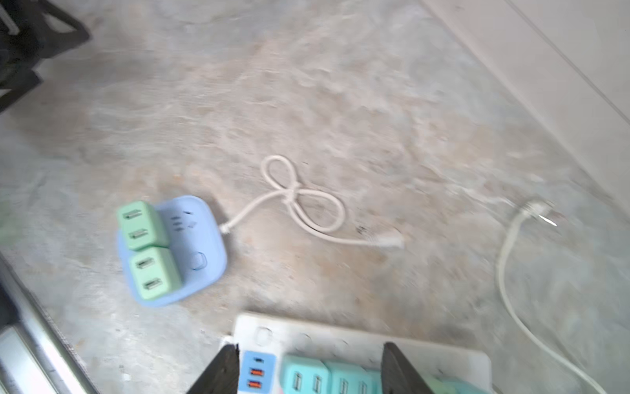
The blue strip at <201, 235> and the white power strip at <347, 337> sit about 8 inches from each other.
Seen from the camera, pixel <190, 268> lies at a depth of 11 inches.
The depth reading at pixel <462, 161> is 17 inches.
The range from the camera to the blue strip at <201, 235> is 11 inches.
